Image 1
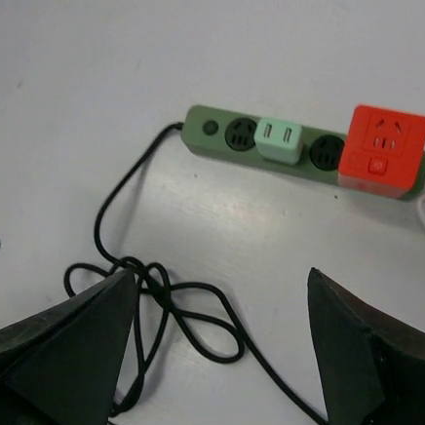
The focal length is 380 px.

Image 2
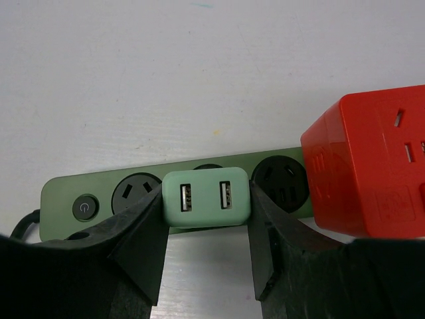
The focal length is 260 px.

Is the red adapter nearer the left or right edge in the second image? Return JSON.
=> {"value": "right"}
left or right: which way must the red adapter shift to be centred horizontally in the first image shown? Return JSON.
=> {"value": "left"}
